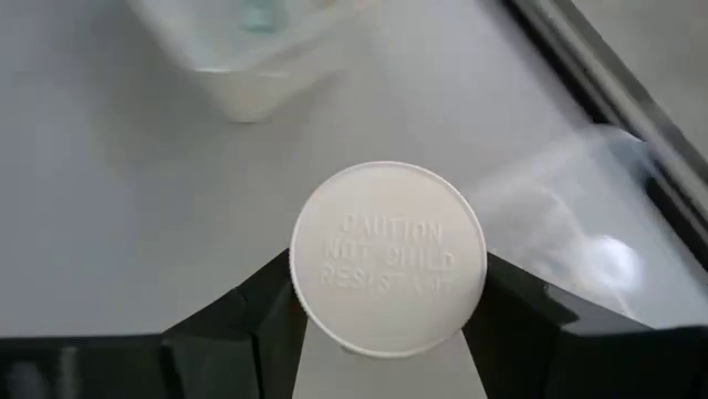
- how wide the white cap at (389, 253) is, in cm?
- roughly 4.3 cm
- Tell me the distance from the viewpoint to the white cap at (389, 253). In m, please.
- roughly 0.077 m
